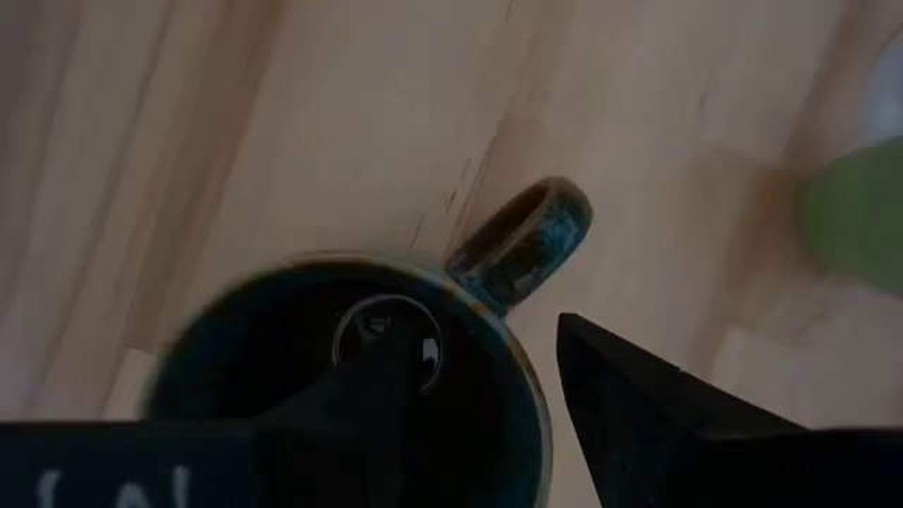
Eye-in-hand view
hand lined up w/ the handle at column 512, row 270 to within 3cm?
Yes
